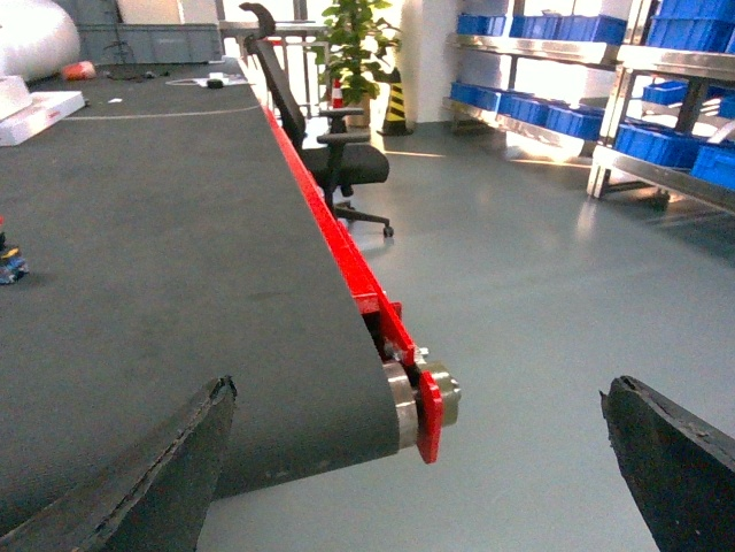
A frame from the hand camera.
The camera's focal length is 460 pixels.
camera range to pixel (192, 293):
55 cm
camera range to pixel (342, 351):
46 cm
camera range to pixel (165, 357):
45 cm
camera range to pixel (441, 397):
41 cm
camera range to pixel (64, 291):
55 cm
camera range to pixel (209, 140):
117 cm
